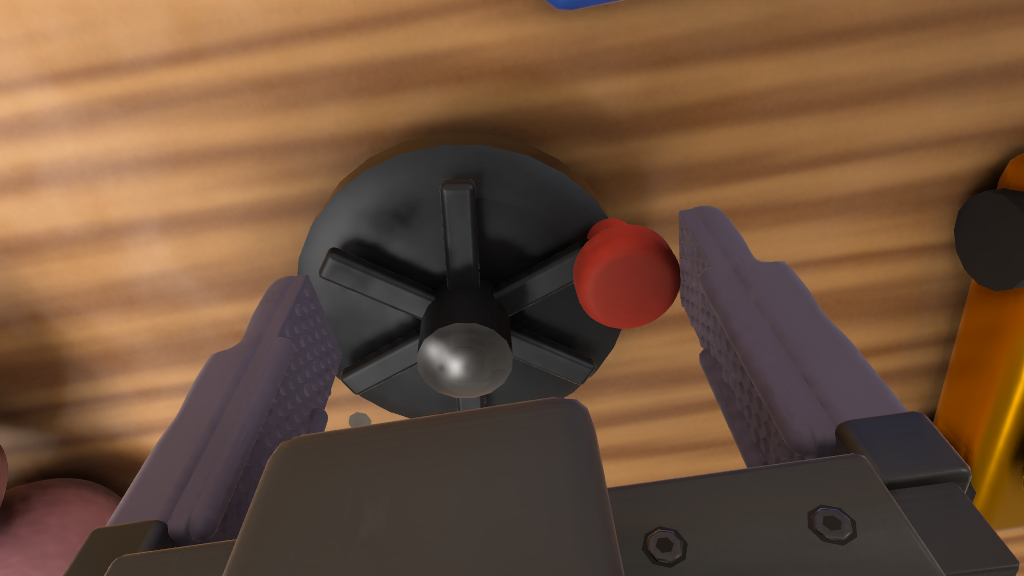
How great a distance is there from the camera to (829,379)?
3.63 inches

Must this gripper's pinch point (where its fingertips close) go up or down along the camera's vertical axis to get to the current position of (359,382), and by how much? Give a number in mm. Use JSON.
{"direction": "down", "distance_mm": 32}

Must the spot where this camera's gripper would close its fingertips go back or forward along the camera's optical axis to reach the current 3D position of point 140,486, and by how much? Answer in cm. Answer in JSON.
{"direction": "back", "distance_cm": 5.9}

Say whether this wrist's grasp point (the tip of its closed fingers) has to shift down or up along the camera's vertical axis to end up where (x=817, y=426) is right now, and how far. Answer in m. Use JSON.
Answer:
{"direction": "down", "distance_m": 0.020}

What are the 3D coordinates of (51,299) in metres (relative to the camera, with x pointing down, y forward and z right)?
(0.004, 0.222, -0.172)

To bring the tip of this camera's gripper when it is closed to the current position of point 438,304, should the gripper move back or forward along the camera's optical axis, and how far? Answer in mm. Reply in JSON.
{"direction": "forward", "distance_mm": 19}

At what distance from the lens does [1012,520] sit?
10.23 inches

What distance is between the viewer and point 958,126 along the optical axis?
20.7 cm

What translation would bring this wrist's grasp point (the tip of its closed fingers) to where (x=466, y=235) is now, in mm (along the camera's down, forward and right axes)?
(-15, 13, -10)

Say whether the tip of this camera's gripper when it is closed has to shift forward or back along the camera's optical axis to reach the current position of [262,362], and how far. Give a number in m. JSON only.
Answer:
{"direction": "back", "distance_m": 0.034}

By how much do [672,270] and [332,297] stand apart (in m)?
0.105

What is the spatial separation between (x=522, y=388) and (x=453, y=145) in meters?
0.090

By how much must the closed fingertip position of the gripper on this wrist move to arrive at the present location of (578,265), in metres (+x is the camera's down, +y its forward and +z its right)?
(-0.006, 0.000, 0.021)

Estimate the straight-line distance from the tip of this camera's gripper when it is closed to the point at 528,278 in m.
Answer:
0.024

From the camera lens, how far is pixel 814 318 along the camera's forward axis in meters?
0.105

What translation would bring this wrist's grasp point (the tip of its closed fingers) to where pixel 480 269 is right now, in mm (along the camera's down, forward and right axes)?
(-5, 28, -6)

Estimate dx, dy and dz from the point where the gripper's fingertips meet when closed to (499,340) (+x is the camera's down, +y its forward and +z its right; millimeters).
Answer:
(15, 10, 0)

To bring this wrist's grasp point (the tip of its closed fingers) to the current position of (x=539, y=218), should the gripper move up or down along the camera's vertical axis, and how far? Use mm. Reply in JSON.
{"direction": "up", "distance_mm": 21}

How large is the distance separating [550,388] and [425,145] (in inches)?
3.78

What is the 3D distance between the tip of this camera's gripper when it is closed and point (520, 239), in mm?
28
